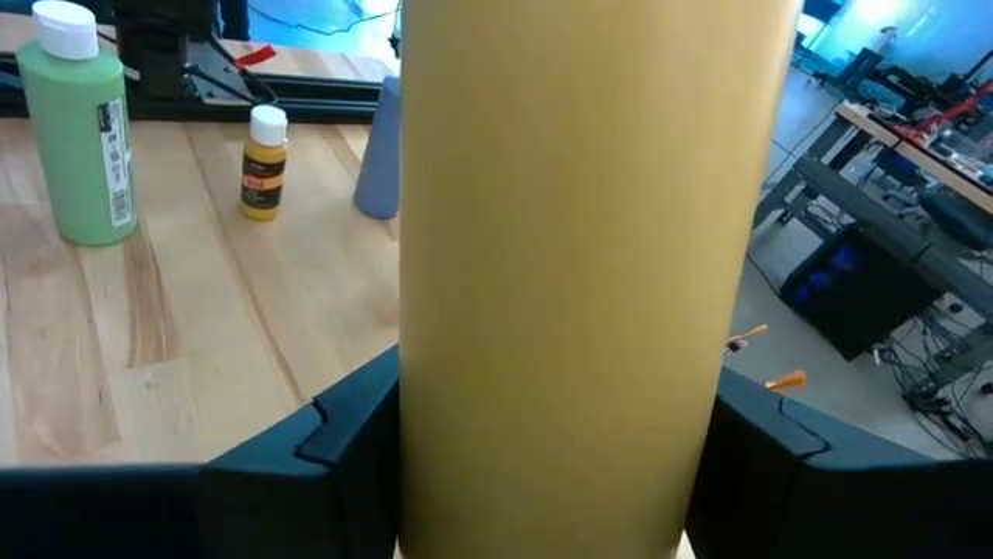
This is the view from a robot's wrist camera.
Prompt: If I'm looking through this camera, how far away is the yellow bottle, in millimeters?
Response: about 415 mm

